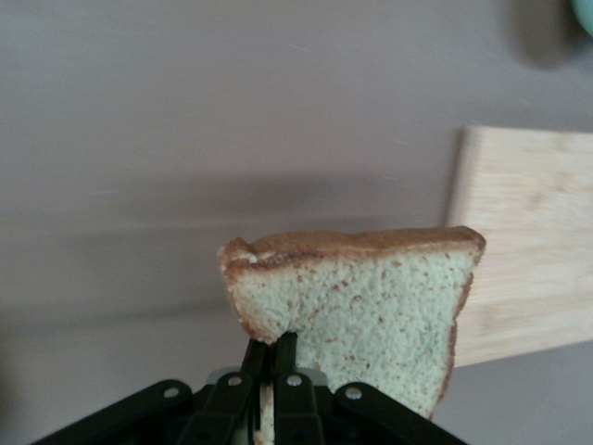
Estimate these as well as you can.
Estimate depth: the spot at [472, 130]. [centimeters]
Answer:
29.9 centimeters
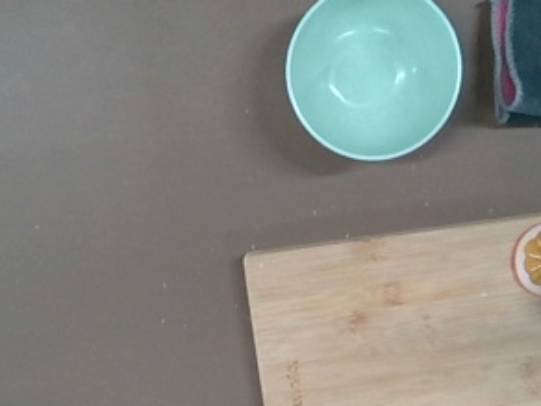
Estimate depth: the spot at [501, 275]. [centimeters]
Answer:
54.7 centimeters
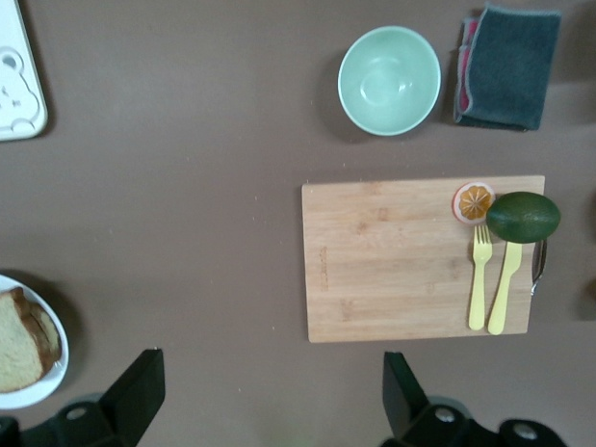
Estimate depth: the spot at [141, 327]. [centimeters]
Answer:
57.4 centimeters
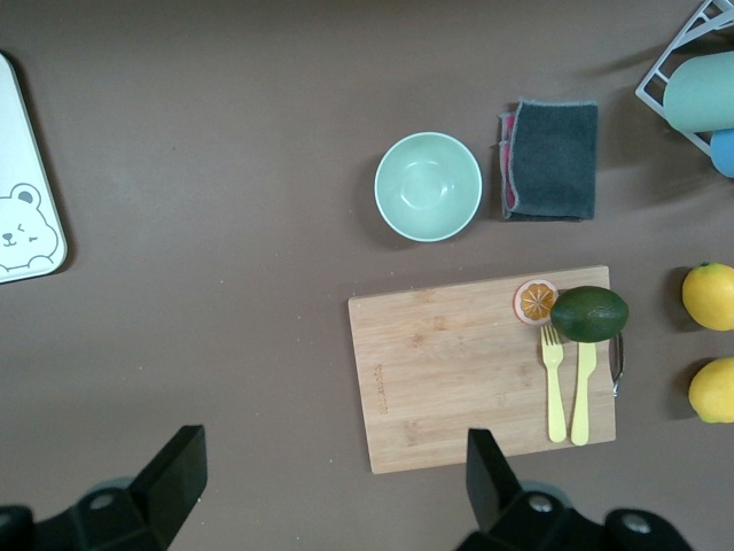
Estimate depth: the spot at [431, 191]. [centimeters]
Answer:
53.5 centimeters
